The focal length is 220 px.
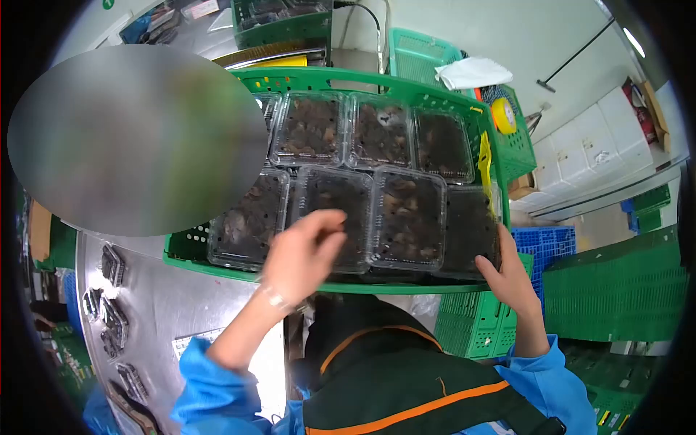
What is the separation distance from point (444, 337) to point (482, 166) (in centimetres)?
113.0

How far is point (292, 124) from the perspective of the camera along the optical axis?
375 mm

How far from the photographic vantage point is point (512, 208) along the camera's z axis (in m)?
1.455

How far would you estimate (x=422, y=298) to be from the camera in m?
1.334

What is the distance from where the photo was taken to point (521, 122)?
688 millimetres

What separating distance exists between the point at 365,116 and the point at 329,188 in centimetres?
15.4

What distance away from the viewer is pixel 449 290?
294mm

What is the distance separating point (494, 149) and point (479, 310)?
89.7cm

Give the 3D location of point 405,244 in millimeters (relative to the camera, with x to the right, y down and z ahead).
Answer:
(80, 48, 358)

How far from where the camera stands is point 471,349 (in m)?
0.881

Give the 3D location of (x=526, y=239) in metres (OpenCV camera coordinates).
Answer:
(1.379, 0.199, 1.407)

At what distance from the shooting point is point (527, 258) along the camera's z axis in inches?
40.00

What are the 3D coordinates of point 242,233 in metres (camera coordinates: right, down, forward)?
(-0.183, 0.029, 0.323)

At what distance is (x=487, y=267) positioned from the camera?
11.00 inches

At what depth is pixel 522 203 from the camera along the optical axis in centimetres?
136.6
